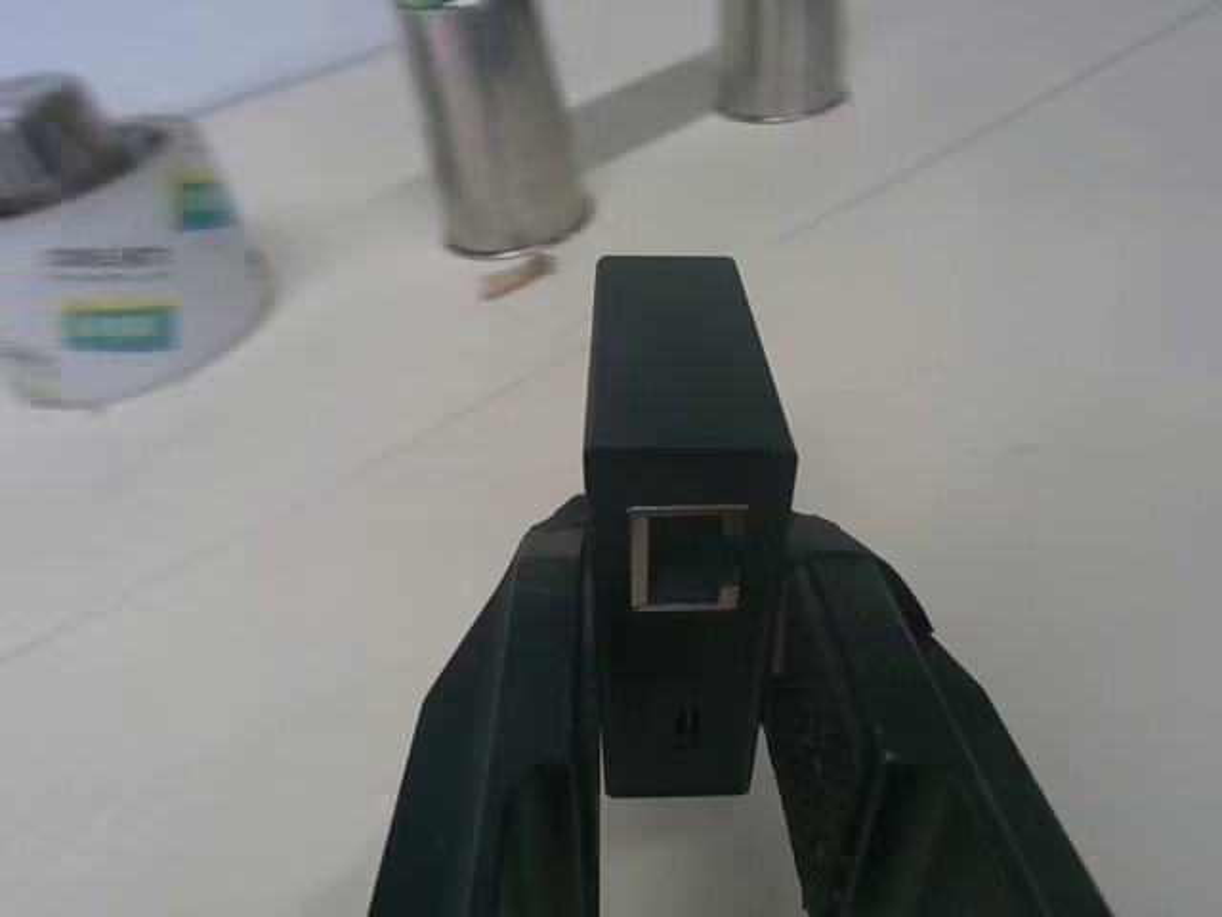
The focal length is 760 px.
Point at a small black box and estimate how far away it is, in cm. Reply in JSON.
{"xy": [690, 444], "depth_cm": 6.7}
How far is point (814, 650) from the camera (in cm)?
6.8
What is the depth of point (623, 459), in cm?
6.8
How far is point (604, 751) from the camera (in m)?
0.085
